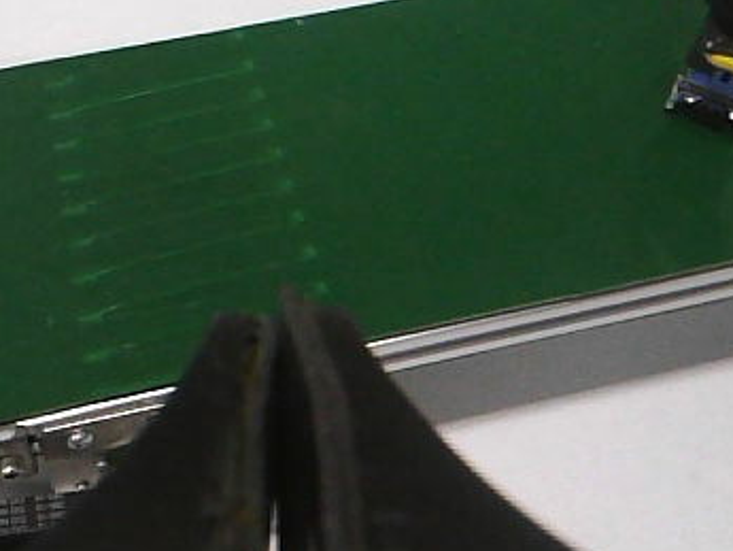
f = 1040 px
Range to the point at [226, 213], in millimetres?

Approx. 359 mm

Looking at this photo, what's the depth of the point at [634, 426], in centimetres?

Approx. 40.6 cm

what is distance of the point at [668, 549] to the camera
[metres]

Approx. 0.382 m

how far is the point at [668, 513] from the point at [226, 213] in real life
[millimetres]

Approx. 185 mm

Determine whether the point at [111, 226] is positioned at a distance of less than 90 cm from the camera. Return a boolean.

True

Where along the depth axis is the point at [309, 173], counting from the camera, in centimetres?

Approx. 37.0 cm

